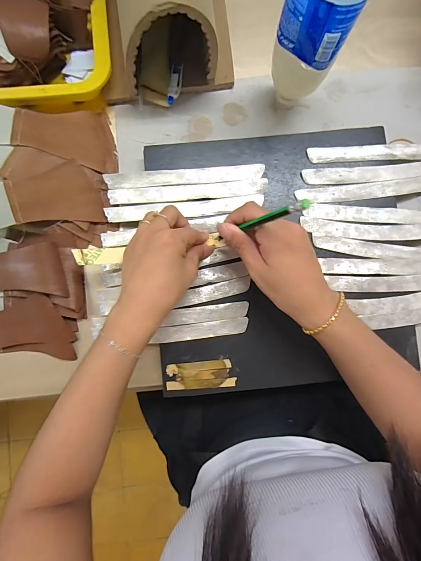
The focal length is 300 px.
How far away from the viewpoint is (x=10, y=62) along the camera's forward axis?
0.320 m

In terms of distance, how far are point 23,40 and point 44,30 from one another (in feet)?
0.084

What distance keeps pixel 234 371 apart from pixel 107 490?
3.382 ft

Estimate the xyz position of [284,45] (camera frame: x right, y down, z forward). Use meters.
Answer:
(0.073, -0.231, 0.290)

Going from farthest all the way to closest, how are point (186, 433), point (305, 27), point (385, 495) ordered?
point (186, 433) → point (305, 27) → point (385, 495)

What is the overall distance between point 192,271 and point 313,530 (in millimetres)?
225

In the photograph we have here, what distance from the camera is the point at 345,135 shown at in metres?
0.364

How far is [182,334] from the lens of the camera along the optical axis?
0.350m

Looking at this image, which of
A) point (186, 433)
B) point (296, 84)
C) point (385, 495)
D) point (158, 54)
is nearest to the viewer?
point (385, 495)

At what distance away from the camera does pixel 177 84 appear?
14.50 inches

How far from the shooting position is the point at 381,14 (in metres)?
0.382

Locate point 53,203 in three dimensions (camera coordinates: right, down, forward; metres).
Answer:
(-0.185, -0.091, 0.349)

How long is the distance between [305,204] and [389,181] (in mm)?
228

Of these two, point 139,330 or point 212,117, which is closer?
point 139,330

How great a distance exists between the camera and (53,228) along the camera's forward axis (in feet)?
1.193

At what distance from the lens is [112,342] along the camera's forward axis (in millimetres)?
270

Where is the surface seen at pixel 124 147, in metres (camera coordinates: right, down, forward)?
(-0.110, -0.172, 0.382)

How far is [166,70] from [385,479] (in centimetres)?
47.6

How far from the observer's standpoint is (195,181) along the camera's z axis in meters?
0.359

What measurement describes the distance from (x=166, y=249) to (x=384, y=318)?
271mm

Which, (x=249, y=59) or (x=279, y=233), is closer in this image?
(x=279, y=233)

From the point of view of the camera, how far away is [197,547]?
0.203 meters

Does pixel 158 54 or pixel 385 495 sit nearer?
pixel 385 495
